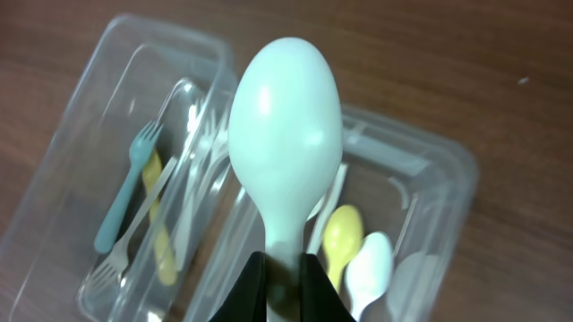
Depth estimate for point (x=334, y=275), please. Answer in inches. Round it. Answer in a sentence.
The camera is separated from point (x=334, y=275) by 10 in.
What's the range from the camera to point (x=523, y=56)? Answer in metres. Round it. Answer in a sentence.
In camera coordinates, point (x=523, y=56) has a depth of 0.27 m.
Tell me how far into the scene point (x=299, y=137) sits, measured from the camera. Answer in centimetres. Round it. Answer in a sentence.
The range from the camera to point (x=299, y=137) is 9 cm.
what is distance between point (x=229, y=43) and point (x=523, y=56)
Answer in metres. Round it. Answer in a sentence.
As the crow flies, point (x=229, y=43) to point (x=523, y=56) is 0.30 m.
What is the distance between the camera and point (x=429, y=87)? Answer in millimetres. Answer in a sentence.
Seen from the camera, point (x=429, y=87) lies at a depth of 281 mm.
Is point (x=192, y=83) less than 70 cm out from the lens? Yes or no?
yes
